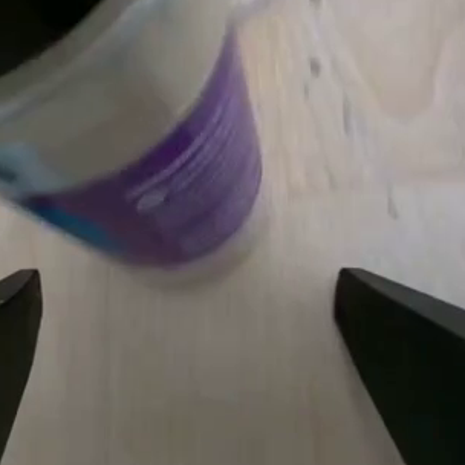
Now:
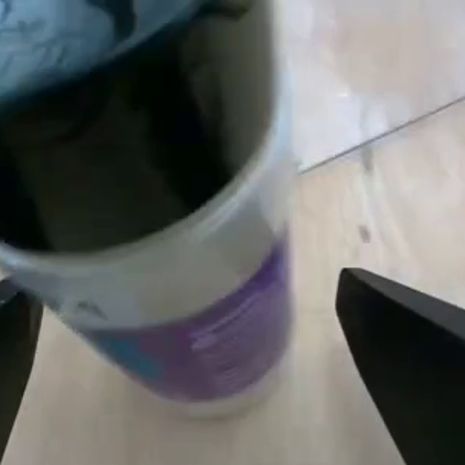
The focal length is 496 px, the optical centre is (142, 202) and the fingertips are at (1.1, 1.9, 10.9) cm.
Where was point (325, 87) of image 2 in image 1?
out of view
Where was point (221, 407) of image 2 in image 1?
[194, 271]
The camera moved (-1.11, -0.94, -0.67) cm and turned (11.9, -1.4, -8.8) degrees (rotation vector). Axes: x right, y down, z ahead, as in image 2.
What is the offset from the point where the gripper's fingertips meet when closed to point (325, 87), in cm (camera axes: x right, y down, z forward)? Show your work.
In image 1: out of view, so can't triangulate
Depth: about 16.8 cm
Right of the camera = (x - centre x) * depth / focal length = (325 - 142) * 16.8 / 496 = 6.2 cm
Down from the camera = (y - centre y) * depth / focal length = (87 - 202) * 16.8 / 496 = -3.9 cm
From the fingertips = (right, down, depth) - fingertips = (6.2, -3.9, 16.8) - (1.1, 1.9, 10.9) = (5.1, -5.8, 5.9) cm
Would the fingertips close on that exact spot? no
